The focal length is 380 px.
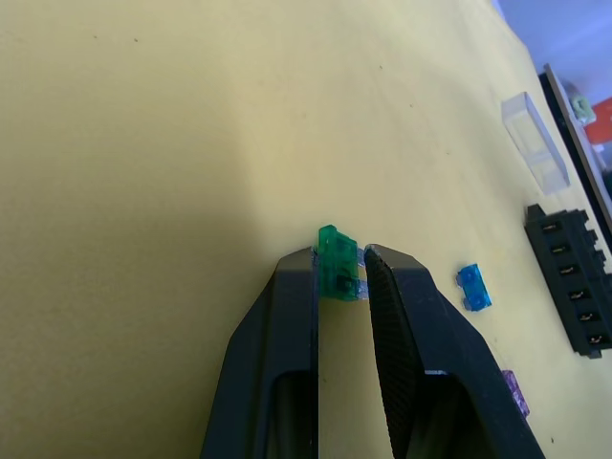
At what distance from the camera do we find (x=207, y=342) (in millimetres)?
77

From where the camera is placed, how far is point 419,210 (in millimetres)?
162

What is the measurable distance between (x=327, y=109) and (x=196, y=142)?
6.2 cm

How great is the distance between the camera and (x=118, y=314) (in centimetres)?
6.9

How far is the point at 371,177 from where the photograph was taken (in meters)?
0.14

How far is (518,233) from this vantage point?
0.25 meters

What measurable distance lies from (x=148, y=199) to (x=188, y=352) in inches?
1.32

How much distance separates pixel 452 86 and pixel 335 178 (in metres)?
0.19

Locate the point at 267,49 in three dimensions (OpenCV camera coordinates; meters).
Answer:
(-0.013, -0.060, 0.129)

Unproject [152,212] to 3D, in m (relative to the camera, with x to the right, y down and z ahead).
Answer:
(-0.033, -0.002, 0.081)

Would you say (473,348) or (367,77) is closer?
(473,348)

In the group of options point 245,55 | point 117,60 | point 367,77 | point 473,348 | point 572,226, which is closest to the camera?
point 473,348

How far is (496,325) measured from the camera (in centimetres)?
17.5

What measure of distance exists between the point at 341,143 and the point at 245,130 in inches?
1.70

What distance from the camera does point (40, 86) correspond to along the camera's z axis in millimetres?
76

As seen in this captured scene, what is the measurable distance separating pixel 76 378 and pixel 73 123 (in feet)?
0.16

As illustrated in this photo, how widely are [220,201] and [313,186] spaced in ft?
0.12

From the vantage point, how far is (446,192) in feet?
0.62

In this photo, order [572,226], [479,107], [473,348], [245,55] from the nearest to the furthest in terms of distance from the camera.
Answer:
1. [473,348]
2. [245,55]
3. [572,226]
4. [479,107]

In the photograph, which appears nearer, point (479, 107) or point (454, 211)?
point (454, 211)

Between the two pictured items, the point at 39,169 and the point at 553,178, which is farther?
the point at 553,178

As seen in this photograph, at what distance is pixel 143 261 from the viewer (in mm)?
75

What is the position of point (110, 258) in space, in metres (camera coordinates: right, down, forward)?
(-0.037, 0.007, 0.071)
